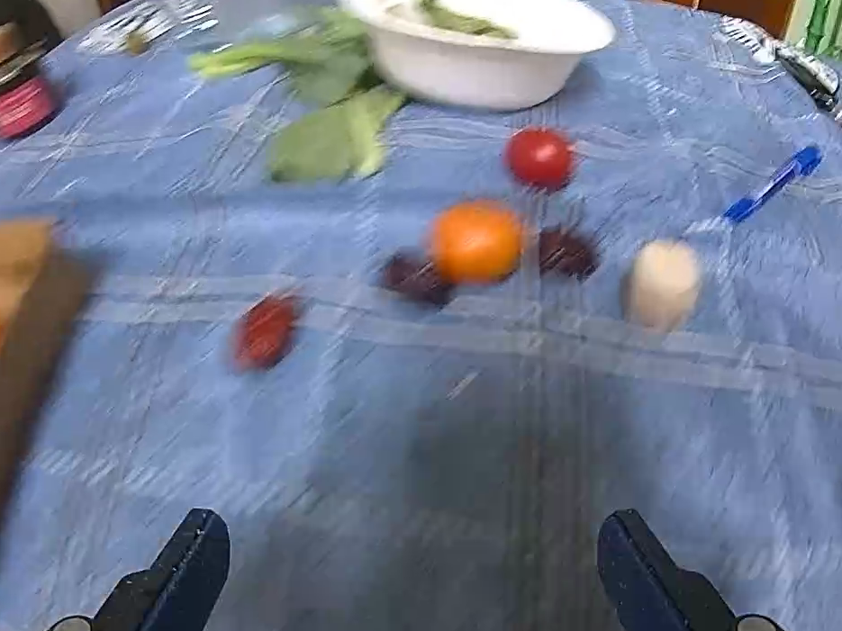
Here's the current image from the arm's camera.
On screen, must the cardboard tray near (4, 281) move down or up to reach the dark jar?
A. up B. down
A. up
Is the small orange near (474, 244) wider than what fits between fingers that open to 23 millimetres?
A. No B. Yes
B. Yes
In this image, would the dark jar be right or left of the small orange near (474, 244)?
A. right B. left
B. left
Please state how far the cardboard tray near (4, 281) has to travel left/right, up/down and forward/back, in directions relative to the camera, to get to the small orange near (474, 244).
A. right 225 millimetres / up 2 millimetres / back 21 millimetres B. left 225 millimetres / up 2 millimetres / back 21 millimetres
A. right 225 millimetres / up 2 millimetres / back 21 millimetres
